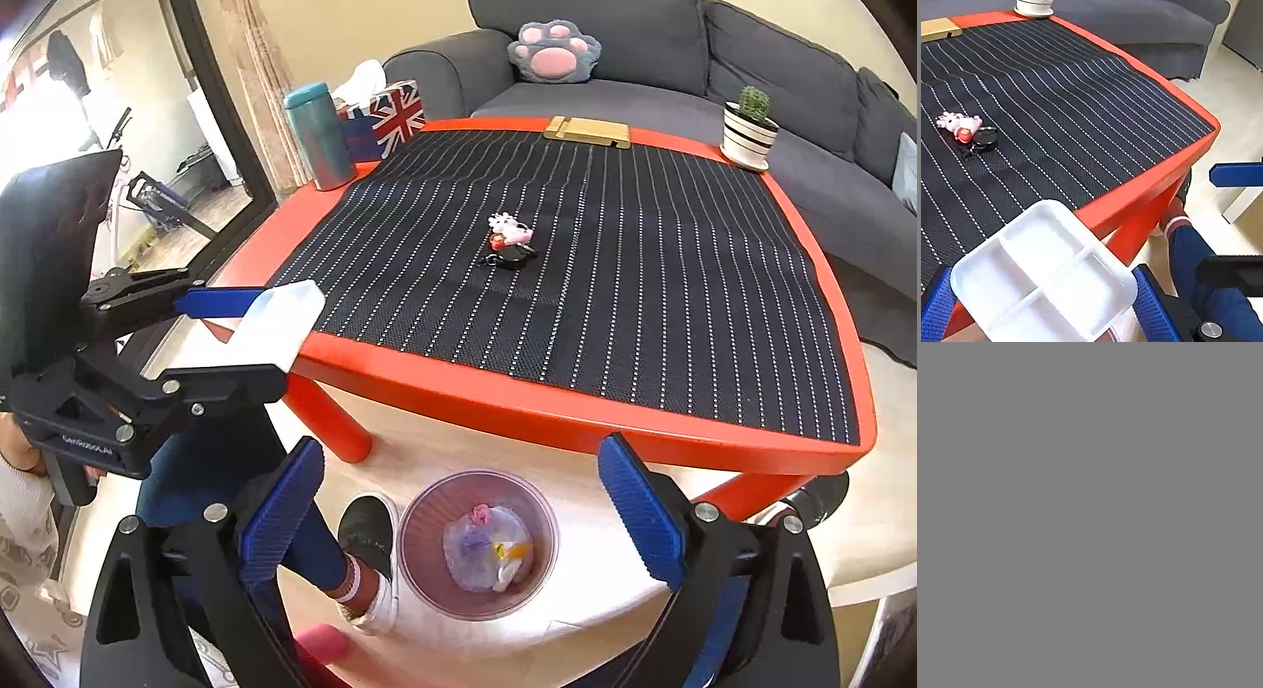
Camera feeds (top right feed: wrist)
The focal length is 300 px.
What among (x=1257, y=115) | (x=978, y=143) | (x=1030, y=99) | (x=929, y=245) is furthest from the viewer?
(x=1257, y=115)

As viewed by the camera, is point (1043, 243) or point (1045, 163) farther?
point (1045, 163)

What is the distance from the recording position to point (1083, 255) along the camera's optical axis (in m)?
0.114

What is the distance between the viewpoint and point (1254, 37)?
2879 mm

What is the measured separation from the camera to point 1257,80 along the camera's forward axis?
2.577 m

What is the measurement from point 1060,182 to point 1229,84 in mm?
2265

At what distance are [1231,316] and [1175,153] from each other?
0.986ft

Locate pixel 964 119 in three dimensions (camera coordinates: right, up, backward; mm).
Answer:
(-125, 53, -275)

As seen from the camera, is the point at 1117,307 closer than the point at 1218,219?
Yes

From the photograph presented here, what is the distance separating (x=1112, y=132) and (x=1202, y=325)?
29.1cm

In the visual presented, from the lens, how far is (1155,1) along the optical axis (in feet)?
4.519

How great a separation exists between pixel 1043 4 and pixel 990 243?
0.608m

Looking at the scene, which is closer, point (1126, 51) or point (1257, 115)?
point (1126, 51)

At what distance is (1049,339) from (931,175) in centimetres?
20.0

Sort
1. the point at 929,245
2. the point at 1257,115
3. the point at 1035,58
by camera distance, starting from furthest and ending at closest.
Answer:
the point at 1257,115 > the point at 1035,58 > the point at 929,245

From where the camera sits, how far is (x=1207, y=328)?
74 mm

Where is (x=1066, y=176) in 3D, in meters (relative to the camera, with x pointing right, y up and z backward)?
(-0.024, -0.005, -0.278)

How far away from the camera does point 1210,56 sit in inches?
98.62

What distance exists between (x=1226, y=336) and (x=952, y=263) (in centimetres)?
18.4

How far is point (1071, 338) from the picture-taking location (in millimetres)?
96

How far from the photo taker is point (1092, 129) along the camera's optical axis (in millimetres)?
345

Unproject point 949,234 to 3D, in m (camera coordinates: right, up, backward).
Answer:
(-0.107, -0.048, -0.202)

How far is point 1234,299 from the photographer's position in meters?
0.453
